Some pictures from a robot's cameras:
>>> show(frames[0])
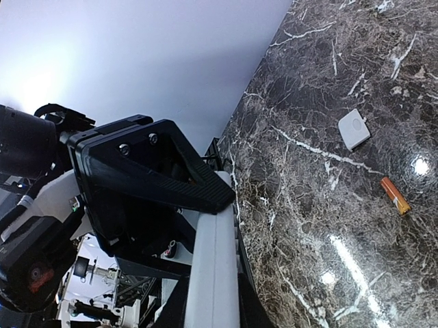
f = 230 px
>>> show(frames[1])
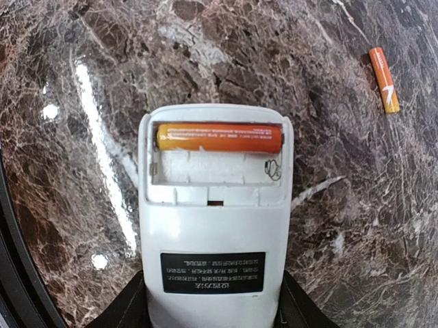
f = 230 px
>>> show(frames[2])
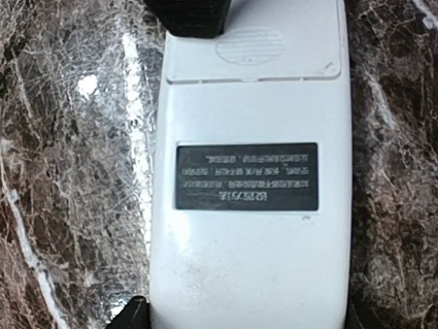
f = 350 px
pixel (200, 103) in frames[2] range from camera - 9.3 centimetres.
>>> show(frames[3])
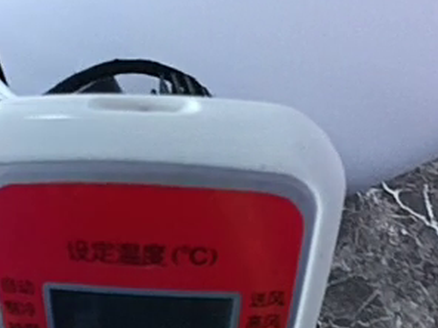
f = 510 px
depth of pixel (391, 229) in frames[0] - 16.7 centimetres.
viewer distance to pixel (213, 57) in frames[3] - 71.0 centimetres.
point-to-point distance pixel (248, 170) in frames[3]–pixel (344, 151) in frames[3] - 73.5 centimetres.
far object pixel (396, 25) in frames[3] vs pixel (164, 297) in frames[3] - Pixel (396, 25) in frames[3].
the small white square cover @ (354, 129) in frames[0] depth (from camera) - 24.5 centimetres.
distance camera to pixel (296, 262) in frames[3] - 7.1 centimetres.
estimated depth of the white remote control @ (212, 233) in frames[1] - 7.6 centimetres.
